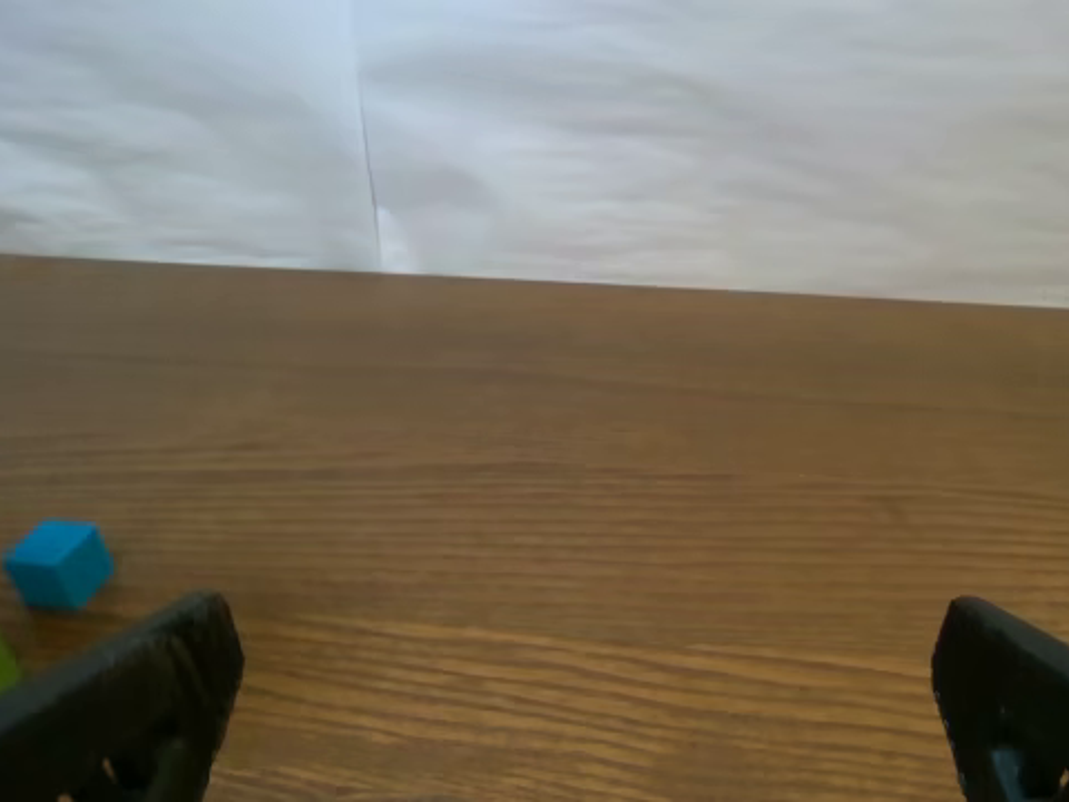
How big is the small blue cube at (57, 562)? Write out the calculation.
Physical size ≈ 3.9 cm
Edge pixels: (57, 520), (57, 609)
Size in the image = 609 - 520 = 89 px
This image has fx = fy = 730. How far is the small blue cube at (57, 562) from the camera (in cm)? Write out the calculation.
Depth = focal length · physical size / size in the image = 730 · 3.9 / 89 = 32.0 cm
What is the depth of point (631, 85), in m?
0.546
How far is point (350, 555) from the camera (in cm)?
35.3
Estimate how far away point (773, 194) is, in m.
0.580
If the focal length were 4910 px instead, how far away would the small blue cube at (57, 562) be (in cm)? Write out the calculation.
Depth = focal length · physical size / size in the image = 4910 · 3.9 / 89 = 215.2 cm
